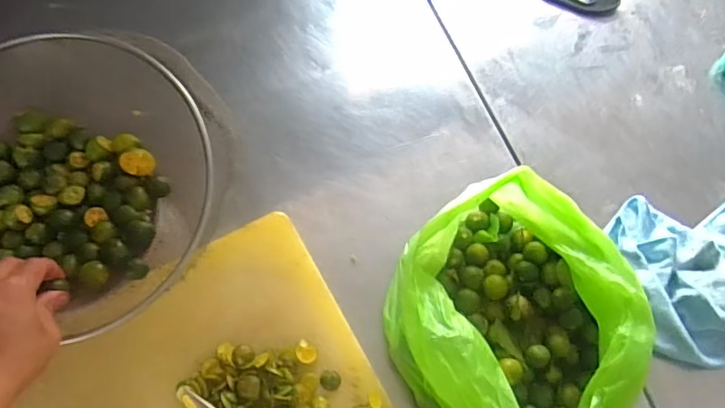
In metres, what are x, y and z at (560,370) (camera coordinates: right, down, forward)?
(0.198, 0.166, 0.547)

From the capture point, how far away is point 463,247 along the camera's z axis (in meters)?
0.603

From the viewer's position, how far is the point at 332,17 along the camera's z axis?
75.2 centimetres

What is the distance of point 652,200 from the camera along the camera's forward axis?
0.654 meters

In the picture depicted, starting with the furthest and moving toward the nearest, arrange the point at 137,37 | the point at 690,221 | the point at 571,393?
the point at 690,221
the point at 137,37
the point at 571,393

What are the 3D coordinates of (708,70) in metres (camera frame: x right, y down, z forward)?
(0.447, -0.171, 0.733)

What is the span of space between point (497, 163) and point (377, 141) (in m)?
0.145

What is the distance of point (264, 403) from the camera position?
517 millimetres

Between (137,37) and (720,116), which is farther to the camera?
(720,116)

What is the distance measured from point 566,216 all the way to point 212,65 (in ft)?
1.544

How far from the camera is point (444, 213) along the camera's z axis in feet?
1.796

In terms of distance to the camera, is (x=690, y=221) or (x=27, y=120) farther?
(x=690, y=221)

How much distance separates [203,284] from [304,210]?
0.141m

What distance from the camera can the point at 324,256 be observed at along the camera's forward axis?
61.2cm

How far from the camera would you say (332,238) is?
2.046 feet

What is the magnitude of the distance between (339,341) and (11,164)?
38.4 centimetres

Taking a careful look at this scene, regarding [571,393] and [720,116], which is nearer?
[571,393]

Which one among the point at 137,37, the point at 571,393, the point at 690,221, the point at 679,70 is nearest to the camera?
the point at 571,393

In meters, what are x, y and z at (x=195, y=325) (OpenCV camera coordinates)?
(-0.171, 0.125, 0.555)

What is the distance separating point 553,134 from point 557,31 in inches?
6.25

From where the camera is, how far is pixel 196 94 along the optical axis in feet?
1.894

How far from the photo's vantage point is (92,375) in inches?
20.80

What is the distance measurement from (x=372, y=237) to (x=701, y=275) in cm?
36.5
